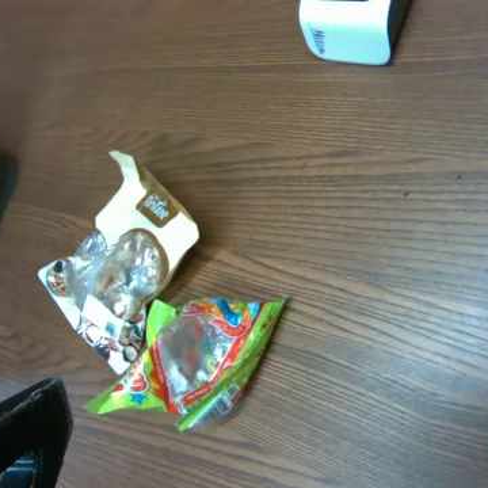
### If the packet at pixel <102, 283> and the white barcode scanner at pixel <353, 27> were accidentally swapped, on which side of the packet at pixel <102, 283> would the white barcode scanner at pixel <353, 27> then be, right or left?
left

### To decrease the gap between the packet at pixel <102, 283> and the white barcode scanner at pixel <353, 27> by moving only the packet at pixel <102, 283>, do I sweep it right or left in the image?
right

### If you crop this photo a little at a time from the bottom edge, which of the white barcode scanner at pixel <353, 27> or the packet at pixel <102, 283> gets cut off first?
the packet

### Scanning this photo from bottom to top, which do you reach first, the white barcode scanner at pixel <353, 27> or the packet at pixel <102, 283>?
the packet

